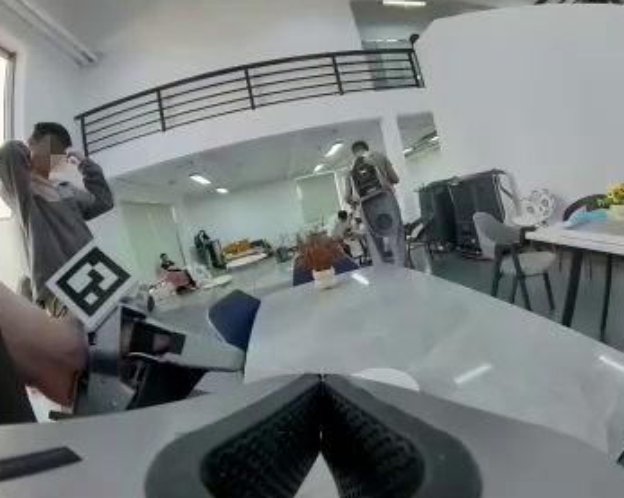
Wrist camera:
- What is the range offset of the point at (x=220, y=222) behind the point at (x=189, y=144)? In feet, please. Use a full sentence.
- Behind the point at (x=189, y=144), at a greater camera distance, sits the point at (x=220, y=222), by 10.3 feet.
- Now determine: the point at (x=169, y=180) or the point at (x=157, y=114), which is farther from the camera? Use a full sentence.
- Checking the point at (x=169, y=180) against the point at (x=157, y=114), the farther from the camera turns out to be the point at (x=169, y=180).
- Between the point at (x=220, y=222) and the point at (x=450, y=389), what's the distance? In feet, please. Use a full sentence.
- The Euclidean distance from the point at (x=220, y=222) to the point at (x=450, y=389) measures 24.0 feet.
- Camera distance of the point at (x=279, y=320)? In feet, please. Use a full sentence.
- The point at (x=279, y=320) lies at roughly 3.0 feet from the camera.
